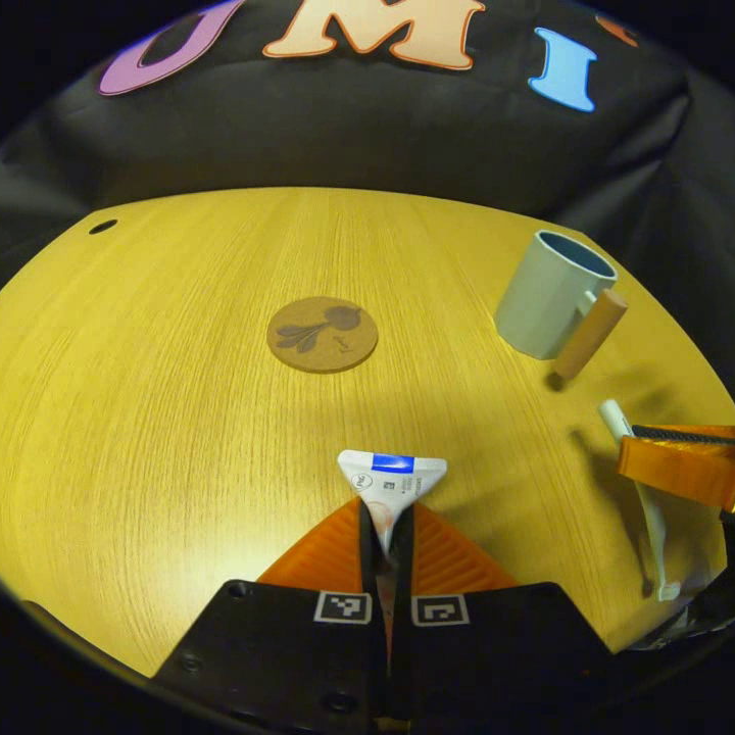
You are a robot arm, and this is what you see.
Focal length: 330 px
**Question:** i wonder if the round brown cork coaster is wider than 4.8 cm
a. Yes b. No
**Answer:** a.

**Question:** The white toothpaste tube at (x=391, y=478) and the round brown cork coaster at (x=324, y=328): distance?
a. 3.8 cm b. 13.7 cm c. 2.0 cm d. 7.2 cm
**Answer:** b.

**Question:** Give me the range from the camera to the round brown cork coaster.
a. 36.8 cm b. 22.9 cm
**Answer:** b.

